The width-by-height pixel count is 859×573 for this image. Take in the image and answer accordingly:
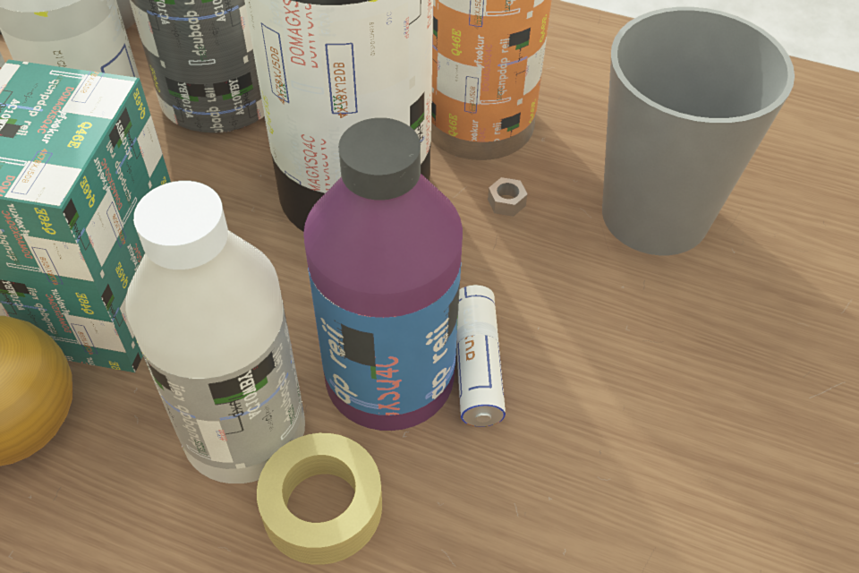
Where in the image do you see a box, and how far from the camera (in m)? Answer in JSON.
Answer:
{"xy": [74, 205], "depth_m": 0.370}

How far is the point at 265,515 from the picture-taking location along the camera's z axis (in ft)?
1.281

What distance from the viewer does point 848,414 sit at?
0.445 m

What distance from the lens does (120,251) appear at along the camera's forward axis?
16.41 inches

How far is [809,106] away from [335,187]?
1.203 feet

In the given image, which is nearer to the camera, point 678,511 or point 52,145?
point 52,145

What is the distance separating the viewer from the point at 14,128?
38.6 centimetres

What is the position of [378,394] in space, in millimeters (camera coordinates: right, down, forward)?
(-23, 48, 411)

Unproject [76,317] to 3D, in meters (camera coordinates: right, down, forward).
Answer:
(-0.163, 0.014, 0.423)

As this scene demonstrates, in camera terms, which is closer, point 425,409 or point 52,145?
point 52,145

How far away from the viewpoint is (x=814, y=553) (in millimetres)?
402

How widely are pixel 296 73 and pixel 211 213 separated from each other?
0.409 feet

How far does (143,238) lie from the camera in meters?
0.312

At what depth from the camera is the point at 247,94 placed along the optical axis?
540mm

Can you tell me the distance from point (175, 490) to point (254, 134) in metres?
0.234

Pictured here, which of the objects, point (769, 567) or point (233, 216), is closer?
point (769, 567)

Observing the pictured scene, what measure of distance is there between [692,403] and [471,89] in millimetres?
205

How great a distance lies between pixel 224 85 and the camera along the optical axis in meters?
0.527
